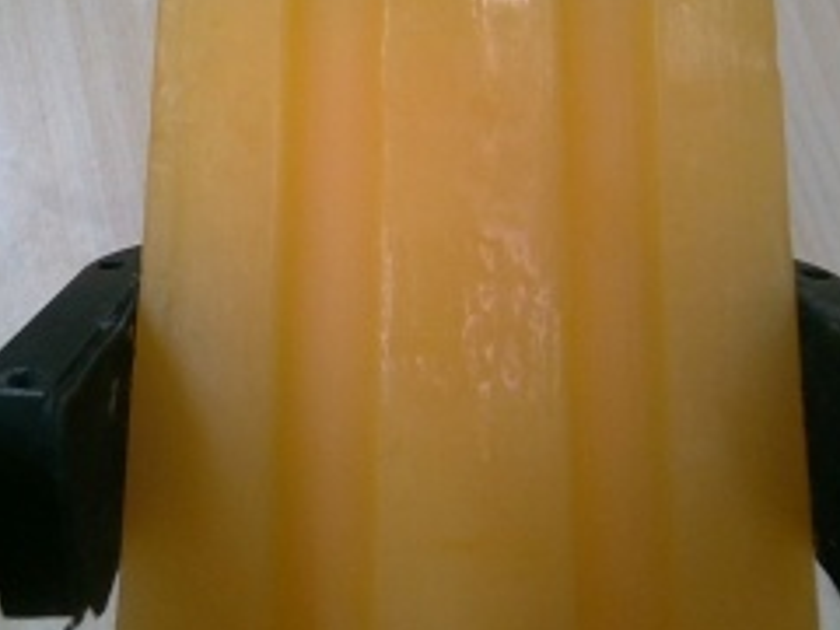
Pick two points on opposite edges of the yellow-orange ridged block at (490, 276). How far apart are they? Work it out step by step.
Physical size ≈ 6.5 cm
Endpoints: (145, 276), (789, 276)
Apparent size = 789 - 145 = 644 px
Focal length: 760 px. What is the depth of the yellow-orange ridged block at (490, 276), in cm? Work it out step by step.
Distance from the camera = focal length * physical size / apparent size = 760 * 6.5 / 644 = 7.7 cm
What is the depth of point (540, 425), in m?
0.073
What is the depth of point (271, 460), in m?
0.074
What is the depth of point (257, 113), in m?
0.077
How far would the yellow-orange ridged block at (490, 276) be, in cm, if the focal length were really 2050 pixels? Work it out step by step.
Distance from the camera = focal length * physical size / apparent size = 2050 * 6.5 / 644 = 20.7 cm
